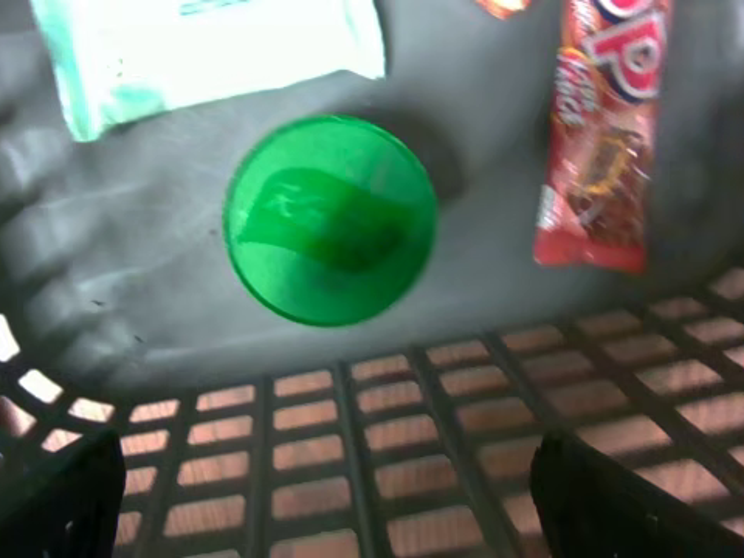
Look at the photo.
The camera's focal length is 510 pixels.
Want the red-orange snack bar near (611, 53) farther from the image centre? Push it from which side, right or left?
Left
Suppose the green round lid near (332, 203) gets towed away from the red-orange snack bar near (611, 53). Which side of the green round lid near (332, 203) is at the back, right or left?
Right
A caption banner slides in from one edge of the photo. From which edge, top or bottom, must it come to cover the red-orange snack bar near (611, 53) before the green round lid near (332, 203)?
Top
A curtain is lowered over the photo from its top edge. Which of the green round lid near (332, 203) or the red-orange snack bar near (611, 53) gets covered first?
The red-orange snack bar
